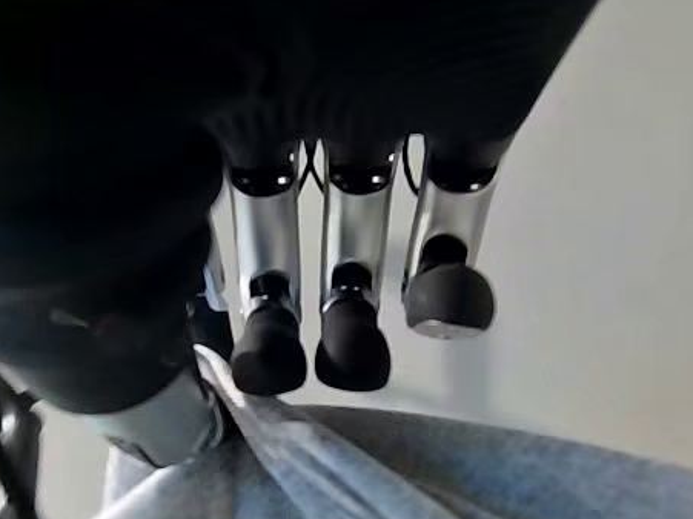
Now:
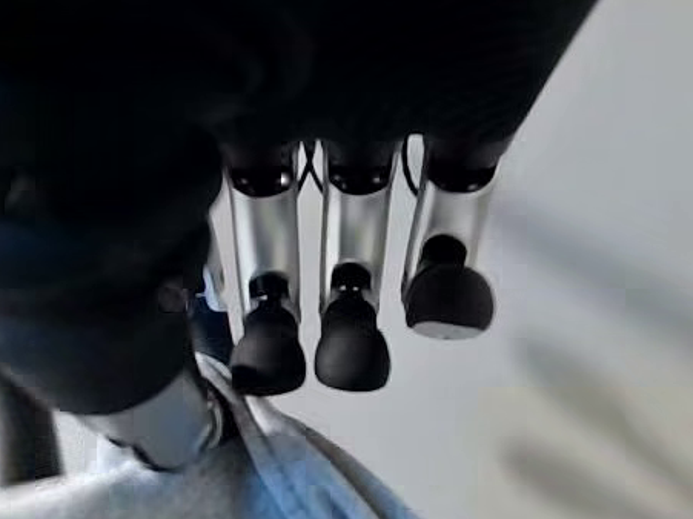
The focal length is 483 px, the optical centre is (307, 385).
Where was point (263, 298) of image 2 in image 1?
on the gripper
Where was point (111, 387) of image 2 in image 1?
on the gripper
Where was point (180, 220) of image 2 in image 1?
on the gripper
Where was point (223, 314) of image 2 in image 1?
on the gripper
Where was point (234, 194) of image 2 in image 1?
on the gripper
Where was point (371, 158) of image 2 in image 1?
on the gripper
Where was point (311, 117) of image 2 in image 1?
on the gripper
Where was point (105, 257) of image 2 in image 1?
on the gripper
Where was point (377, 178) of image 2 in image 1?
on the gripper
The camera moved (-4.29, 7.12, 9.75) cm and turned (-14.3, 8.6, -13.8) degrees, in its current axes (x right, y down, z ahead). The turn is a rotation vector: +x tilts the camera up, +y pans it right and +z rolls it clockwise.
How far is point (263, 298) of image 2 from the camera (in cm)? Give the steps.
Match in image 1: it moves with the camera, so can't triangulate
Depth by eye ≈ 13.2 cm
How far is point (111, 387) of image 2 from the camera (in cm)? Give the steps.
Match in image 1: it moves with the camera, so can't triangulate
Depth by eye ≈ 8.1 cm
